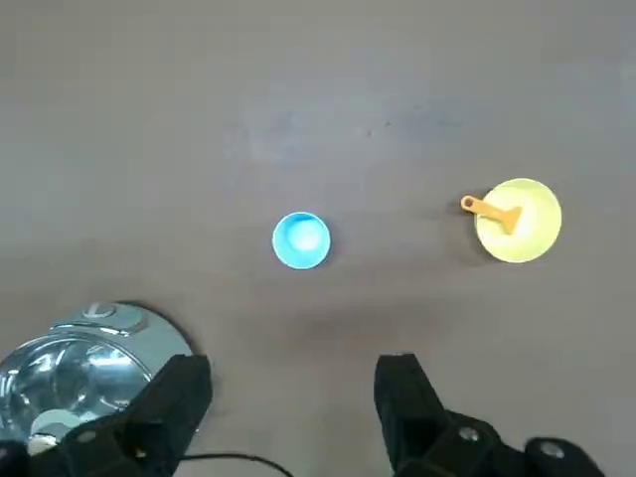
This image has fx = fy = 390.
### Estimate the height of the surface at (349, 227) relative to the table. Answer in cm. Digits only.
0.0

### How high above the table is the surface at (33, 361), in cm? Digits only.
10.8

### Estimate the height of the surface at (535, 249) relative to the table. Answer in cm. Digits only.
3.6

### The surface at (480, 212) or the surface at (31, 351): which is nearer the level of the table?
surface at (480, 212)

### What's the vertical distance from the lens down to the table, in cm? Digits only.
58.9

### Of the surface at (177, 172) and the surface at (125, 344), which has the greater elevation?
surface at (125, 344)

